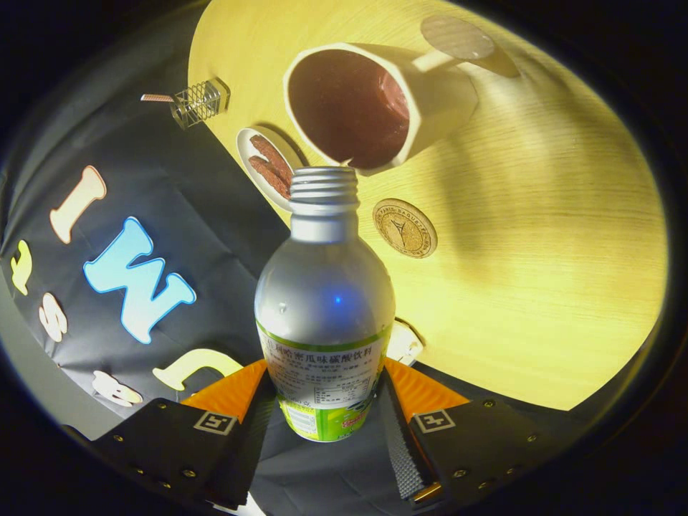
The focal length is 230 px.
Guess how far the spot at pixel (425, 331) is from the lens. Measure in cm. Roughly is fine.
50 cm from the camera.
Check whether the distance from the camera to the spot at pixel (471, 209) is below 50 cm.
yep
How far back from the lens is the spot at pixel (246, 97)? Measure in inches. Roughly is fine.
Depth: 12 in.
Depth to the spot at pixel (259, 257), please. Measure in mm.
Close to 665 mm.
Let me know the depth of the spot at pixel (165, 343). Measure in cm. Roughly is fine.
I'd say 53 cm.
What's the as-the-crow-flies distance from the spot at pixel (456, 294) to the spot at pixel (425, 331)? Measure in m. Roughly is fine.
Approximately 0.21 m.
